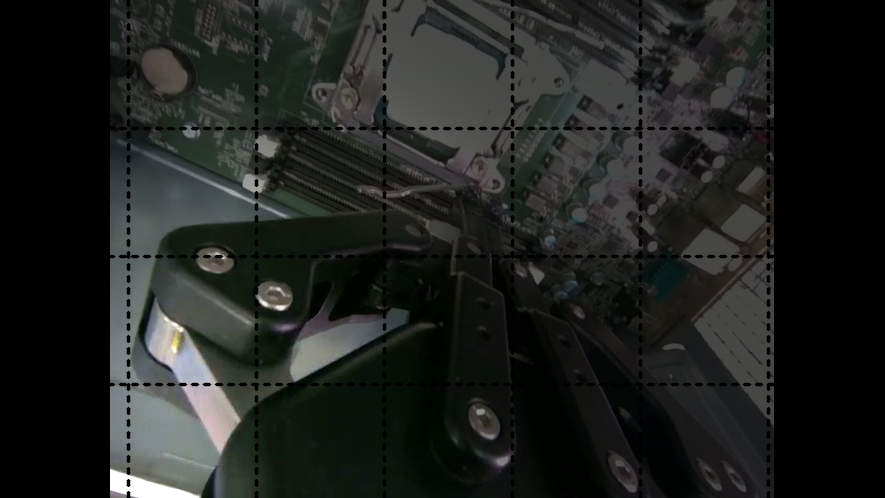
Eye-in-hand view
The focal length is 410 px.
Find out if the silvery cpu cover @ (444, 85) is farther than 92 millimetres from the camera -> Yes.
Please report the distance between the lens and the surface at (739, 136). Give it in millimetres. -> Depth: 180 millimetres.
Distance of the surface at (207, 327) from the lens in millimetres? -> Somewhere near 69 millimetres.
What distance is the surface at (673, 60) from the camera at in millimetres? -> Close to 169 millimetres.
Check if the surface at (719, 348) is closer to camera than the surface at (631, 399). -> No.
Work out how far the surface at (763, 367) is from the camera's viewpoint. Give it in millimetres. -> It's about 166 millimetres away.
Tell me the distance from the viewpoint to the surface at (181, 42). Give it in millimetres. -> It's 183 millimetres away.
